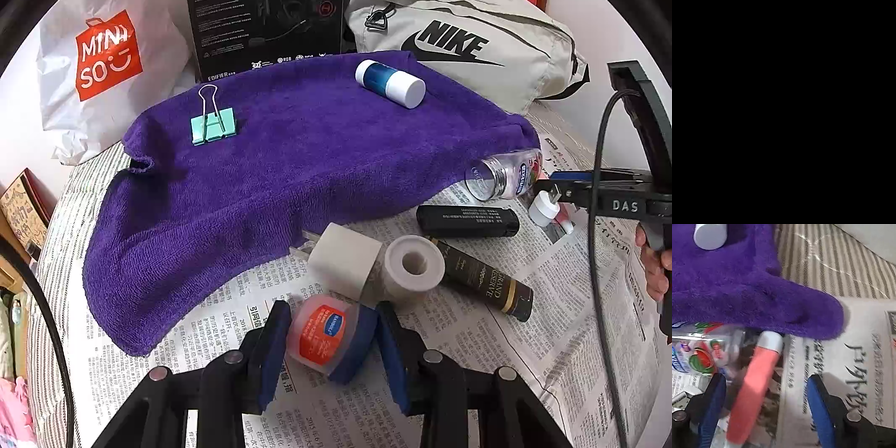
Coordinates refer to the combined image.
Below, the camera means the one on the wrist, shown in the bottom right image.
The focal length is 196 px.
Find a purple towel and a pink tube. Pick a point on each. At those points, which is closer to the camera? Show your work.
Purple towel: pixel (685, 284), depth: about 18.2 cm
Pink tube: pixel (753, 389), depth: about 11.6 cm
Comparison: 11.6 < 18.2
Answer: pink tube
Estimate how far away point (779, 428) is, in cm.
11.3
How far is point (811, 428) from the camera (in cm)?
11.0
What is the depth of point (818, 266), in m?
0.181
